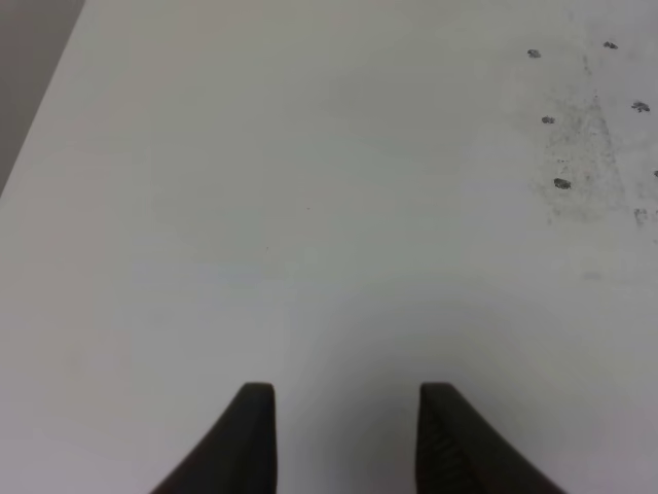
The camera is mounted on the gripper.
Can you tell how far the spot at 387,358 is from the camera? In cm, please. Return JSON.

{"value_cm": 37.3}

Relative to the spot at 370,479, how far back does the spot at 443,265 sit? In cm, please. Return JSON.

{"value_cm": 7.7}

What's the z-distance of the spot at 55,397 from the camera? In cm, please. Return JSON.

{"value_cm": 36.8}

So how far away from us is the spot at 564,363 in this picture? In cm, please. Return JSON.

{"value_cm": 36.8}

Any idea how far the spot at 55,397 is from the spot at 182,175? In cm, please. Return JSON.

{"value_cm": 17.9}

please estimate depth for the spot at 182,175
In cm, please. Return JSON.

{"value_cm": 46.6}

Work out how far the spot at 90,249 is from the camera's viewpoint. In cm, please. Return JSON.

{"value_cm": 43.1}

Please compute the straight-line distance between the spot at 370,479 and the spot at 443,265. In cm, please. Return JSON.

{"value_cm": 14.5}

